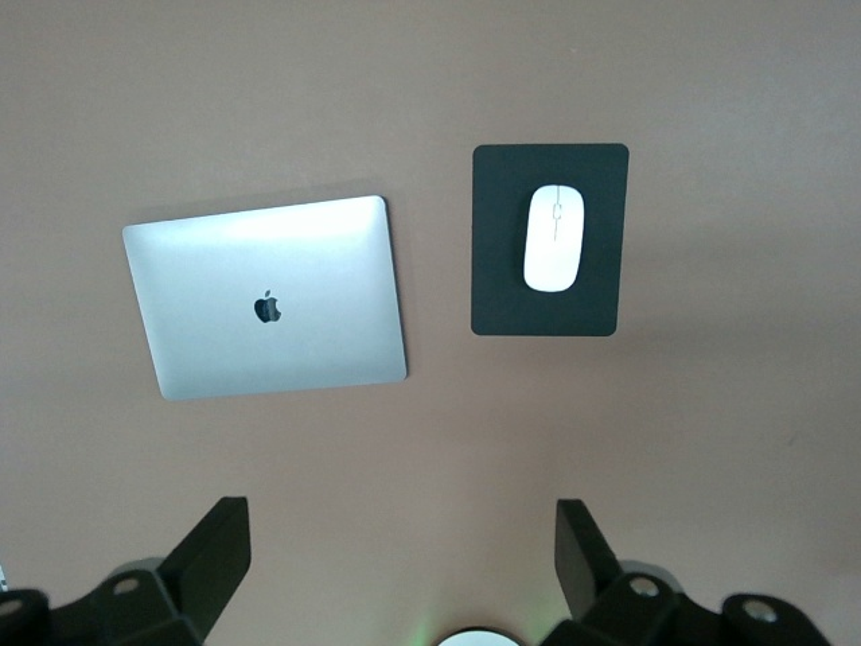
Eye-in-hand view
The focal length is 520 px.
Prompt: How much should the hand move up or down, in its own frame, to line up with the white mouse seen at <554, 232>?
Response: up 13.0 cm

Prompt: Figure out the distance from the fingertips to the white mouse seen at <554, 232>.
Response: 43.9 cm

